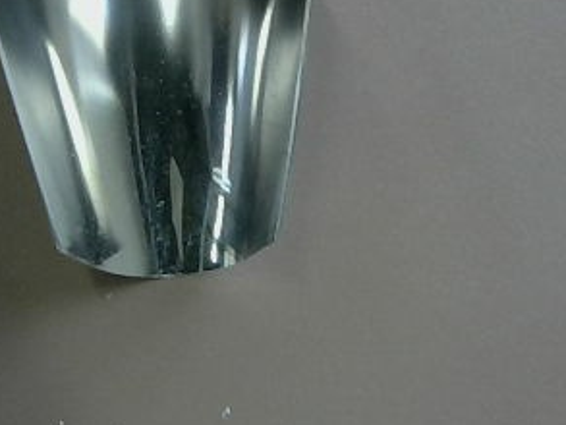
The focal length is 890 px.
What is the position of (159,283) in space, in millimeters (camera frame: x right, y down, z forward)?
(-41, 23, 299)

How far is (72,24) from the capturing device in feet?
0.857

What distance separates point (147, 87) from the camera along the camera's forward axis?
0.268 metres

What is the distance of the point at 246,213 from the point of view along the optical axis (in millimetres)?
278

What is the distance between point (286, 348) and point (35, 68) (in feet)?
0.401

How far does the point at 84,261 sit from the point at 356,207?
0.092 metres

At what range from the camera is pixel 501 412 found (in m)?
0.308

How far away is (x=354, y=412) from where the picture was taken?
0.304 meters

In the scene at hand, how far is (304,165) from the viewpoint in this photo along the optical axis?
30.2 centimetres

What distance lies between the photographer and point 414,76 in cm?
30.4

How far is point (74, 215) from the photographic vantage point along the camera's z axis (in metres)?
0.270

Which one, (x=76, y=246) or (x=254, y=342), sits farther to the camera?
(x=254, y=342)

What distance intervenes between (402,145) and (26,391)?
0.489 feet

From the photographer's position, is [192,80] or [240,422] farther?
[240,422]

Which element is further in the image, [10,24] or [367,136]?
[367,136]

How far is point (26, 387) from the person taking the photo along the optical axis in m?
0.297

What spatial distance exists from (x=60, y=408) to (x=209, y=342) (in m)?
0.053

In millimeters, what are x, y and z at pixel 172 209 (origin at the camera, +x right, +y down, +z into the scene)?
(-34, -1, 276)

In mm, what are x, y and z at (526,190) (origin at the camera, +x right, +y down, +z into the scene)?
(83, -8, 307)

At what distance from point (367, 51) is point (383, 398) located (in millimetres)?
117

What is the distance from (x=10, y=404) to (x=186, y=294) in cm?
6.7
